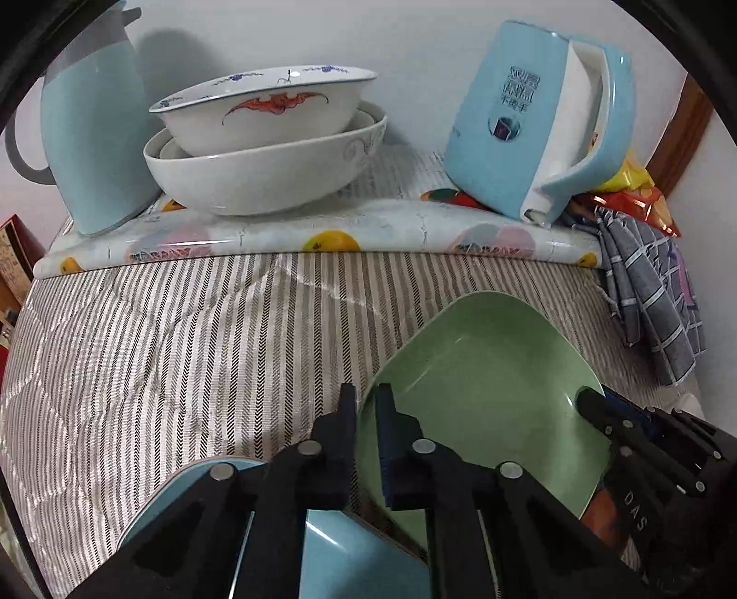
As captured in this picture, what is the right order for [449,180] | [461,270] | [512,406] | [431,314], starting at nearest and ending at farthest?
[512,406], [431,314], [461,270], [449,180]

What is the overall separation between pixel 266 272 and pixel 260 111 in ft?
0.339

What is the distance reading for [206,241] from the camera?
0.164 m

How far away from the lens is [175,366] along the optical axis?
13.9cm

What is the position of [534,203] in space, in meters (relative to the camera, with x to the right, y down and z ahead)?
(0.150, -0.103, 0.201)

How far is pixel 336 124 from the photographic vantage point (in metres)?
0.155

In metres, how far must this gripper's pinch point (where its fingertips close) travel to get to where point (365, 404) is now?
0.011

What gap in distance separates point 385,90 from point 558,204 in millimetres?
222

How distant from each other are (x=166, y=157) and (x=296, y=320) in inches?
6.16

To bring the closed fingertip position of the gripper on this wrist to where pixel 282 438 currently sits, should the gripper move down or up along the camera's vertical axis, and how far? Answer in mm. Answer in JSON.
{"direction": "down", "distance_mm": 24}

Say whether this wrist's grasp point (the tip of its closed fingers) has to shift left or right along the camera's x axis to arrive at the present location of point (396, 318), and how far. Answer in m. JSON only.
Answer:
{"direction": "right", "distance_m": 0.020}

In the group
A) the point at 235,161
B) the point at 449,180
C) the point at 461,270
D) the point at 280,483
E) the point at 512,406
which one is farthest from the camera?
the point at 449,180

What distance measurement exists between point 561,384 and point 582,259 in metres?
0.145

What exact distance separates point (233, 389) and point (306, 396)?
41 millimetres

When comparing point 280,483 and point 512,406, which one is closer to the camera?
point 280,483

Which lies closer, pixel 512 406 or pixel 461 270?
pixel 512 406

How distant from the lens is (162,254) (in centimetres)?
16.1

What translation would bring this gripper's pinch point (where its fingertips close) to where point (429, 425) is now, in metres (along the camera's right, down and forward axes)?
(0.035, 0.020, 0.008)

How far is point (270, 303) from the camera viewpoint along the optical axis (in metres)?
0.167

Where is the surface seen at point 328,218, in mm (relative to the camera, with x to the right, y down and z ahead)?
(-24, -68, 180)

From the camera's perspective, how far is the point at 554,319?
0.189 m

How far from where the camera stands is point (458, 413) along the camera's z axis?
0.144 m

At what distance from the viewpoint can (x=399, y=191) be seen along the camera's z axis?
0.239 m

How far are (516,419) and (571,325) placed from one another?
0.357ft

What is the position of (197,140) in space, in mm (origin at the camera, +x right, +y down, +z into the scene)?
(-102, -110, 125)

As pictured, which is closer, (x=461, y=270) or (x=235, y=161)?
(x=235, y=161)

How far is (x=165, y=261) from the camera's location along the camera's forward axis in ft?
0.560
